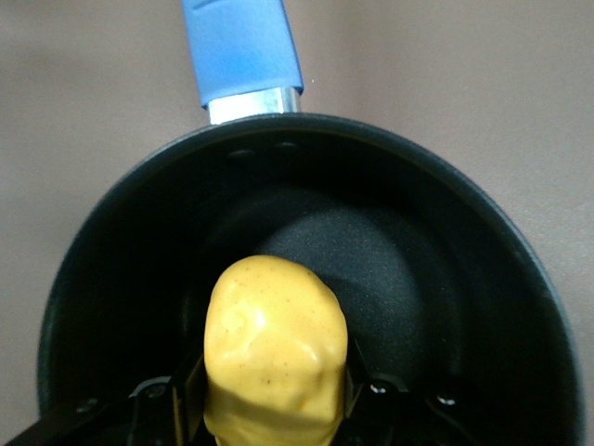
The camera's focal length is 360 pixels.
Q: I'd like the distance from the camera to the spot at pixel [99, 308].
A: 140 mm.
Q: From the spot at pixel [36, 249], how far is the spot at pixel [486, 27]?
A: 297 mm.
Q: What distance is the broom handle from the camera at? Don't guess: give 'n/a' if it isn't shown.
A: n/a
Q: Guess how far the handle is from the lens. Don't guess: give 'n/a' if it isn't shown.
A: 118 mm.
